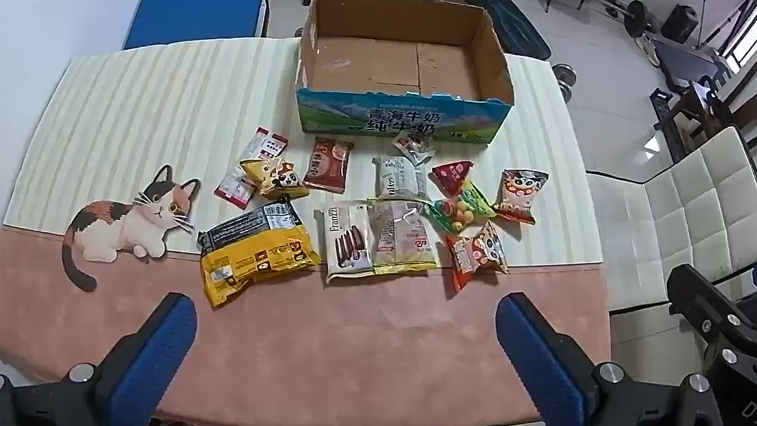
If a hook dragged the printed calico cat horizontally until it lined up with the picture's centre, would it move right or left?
Right
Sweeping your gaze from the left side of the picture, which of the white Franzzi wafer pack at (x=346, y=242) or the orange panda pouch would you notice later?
The orange panda pouch
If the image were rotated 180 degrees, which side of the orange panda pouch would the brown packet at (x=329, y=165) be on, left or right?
Right
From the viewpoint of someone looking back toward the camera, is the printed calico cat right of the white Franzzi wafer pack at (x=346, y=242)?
Yes
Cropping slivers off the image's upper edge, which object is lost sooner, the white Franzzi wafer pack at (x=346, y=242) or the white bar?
The white bar
